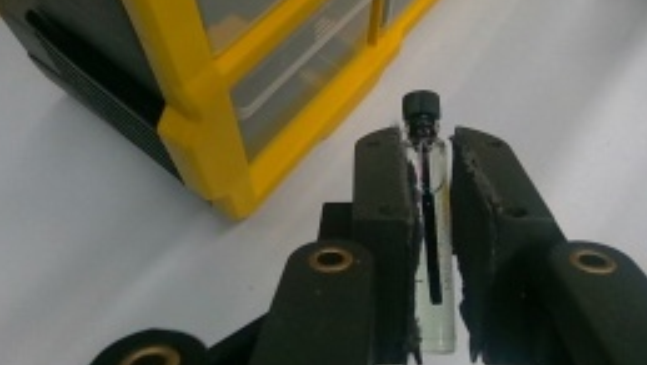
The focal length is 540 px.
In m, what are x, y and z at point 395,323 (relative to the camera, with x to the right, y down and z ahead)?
(0.011, 0.021, 0.081)

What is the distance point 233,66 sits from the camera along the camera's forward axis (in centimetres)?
20.8

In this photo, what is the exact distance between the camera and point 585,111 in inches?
13.53

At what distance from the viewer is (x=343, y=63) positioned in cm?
31.7

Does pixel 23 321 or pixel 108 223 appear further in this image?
pixel 108 223

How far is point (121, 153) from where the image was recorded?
1.088 ft

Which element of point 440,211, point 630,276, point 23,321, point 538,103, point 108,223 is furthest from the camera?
point 538,103

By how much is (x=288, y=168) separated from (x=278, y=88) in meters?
0.060

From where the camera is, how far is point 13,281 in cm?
30.0

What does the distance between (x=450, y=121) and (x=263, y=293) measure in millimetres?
156

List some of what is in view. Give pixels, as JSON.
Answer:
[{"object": "small glass vial", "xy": [425, 226]}]

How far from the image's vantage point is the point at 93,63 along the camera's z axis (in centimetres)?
22.8

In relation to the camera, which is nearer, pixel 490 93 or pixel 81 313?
pixel 81 313

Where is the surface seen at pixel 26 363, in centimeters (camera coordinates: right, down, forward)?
(-14.2, 8.6, 28.3)

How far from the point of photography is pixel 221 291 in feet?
0.972

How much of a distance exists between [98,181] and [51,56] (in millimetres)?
86

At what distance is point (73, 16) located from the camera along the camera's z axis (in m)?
0.203

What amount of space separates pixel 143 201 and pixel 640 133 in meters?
0.312
